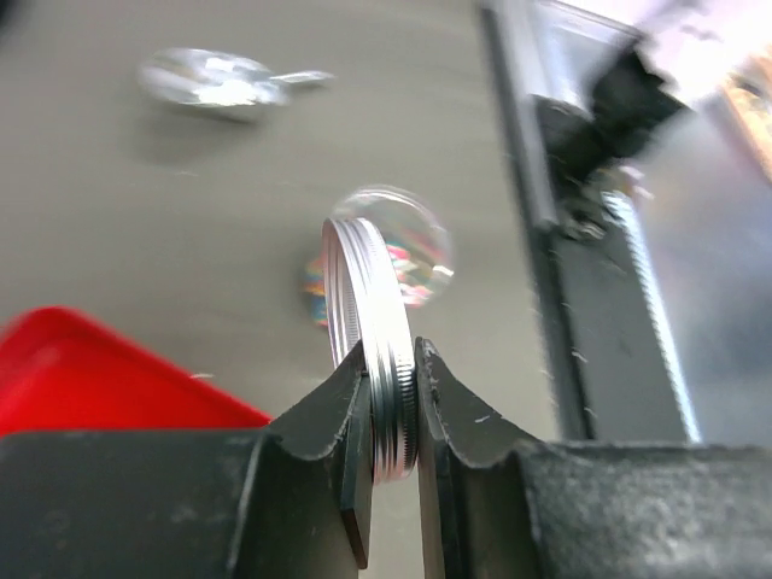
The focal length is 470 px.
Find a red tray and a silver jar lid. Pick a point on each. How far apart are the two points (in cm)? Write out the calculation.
Red tray: at (70, 374), depth ≈ 30.1 cm
Silver jar lid: at (366, 308), depth ≈ 11.5 cm
Offset across the image ≈ 20.8 cm
Depth offset = 30.1 − 11.5 = 18.6 cm
Distance = √(offset across the image² + depth offset²) = √(20.8² + 18.6²) = 27.9 cm
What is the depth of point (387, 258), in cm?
12.6
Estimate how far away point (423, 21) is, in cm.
58.1
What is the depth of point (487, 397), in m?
0.410
